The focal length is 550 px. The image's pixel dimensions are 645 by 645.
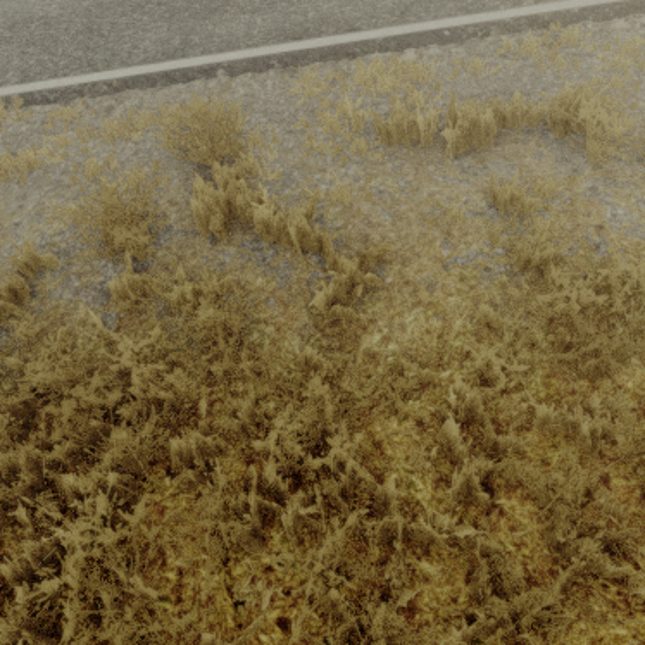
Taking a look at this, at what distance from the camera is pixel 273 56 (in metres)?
6.09

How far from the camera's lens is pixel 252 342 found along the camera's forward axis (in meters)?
4.02

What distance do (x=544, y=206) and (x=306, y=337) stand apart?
2167 millimetres

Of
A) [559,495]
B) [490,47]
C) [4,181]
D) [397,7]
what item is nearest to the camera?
[559,495]

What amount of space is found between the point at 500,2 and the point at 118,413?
6155 millimetres

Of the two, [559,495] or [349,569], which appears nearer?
[559,495]

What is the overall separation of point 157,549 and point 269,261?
83.6 inches

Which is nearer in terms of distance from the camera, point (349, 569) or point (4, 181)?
point (349, 569)

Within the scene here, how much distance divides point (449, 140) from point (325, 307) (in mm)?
1925

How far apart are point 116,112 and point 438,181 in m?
3.72

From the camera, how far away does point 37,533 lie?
3.30 metres

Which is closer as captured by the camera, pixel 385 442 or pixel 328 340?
pixel 385 442

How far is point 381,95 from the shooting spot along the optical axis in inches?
220

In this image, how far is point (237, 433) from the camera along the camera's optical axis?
3.50 meters

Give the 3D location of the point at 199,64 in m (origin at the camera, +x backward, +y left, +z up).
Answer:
(-6.11, 1.46, 3.05)

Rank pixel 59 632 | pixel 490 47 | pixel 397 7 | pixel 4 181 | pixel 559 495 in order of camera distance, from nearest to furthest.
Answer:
pixel 559 495 < pixel 59 632 < pixel 4 181 < pixel 490 47 < pixel 397 7

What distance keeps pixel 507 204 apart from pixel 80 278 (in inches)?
137

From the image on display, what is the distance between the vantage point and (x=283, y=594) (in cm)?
312

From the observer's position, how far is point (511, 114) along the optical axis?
16.2 feet

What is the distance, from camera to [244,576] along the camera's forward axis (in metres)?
3.18

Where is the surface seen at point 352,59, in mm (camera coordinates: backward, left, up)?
(-6060, -345, 3040)

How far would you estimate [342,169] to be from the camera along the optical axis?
4.91m

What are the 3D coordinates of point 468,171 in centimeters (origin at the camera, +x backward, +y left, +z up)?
(-473, -125, 132)
